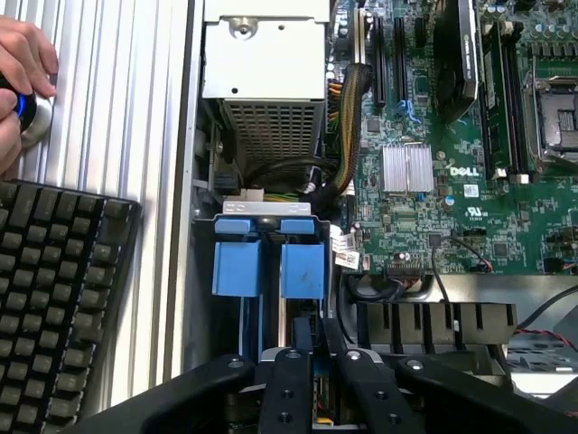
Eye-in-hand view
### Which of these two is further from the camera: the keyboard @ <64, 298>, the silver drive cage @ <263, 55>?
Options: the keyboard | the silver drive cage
the keyboard

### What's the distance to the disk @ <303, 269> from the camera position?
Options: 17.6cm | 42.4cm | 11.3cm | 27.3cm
17.6cm

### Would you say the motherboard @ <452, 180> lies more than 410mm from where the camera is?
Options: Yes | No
No

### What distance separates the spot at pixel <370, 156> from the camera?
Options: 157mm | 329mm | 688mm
329mm

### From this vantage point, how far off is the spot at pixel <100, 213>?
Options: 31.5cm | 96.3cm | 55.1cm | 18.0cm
31.5cm

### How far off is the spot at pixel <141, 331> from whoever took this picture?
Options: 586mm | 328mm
328mm

